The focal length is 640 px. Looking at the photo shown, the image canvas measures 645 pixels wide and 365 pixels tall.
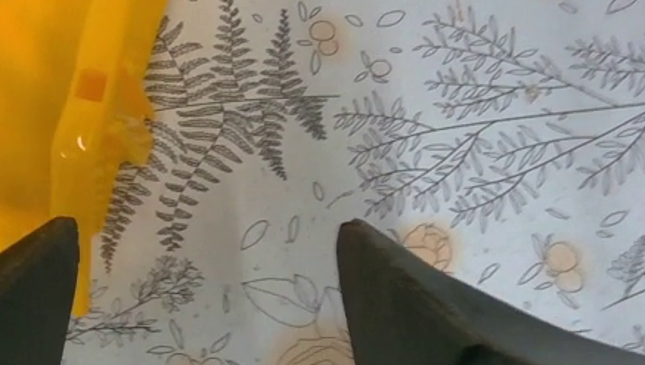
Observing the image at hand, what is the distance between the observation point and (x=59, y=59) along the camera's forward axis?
21.5 cm

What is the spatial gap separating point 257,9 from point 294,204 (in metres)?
0.072

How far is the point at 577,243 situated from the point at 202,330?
0.126 m

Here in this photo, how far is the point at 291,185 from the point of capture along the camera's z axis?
22.0 centimetres

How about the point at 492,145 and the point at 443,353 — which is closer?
the point at 443,353

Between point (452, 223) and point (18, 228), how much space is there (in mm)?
138

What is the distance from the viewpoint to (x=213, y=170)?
0.713ft

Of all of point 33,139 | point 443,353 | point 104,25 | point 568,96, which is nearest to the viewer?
point 443,353

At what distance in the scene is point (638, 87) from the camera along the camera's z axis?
23.7 cm

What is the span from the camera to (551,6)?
0.239 m

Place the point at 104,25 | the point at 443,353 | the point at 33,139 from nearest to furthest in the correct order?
the point at 443,353 → the point at 104,25 → the point at 33,139

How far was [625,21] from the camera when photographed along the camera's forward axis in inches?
9.47

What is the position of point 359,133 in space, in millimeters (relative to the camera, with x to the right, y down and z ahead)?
(12, -17, 225)

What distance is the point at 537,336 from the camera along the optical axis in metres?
0.086

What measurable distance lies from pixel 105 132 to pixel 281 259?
0.088 meters

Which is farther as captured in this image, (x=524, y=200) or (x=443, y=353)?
(x=524, y=200)

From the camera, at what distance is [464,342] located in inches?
3.28

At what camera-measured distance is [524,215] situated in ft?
0.742

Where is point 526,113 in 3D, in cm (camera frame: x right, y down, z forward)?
(6.8, -2.4, 23.2)

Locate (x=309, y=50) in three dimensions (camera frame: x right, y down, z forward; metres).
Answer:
(-0.005, -0.047, 0.228)

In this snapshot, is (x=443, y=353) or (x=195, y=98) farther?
(x=195, y=98)

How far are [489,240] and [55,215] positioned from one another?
0.141 metres

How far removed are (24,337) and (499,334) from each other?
0.076 meters
